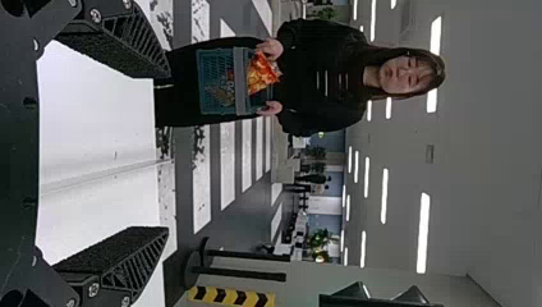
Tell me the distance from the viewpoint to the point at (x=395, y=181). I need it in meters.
5.511 m

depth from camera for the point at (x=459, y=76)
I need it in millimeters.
3113 mm

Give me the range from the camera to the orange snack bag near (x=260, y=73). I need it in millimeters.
883 mm

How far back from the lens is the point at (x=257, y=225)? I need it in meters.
5.499 m

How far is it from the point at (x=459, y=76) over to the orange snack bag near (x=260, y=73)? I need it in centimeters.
317.1 cm

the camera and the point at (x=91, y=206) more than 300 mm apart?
Yes

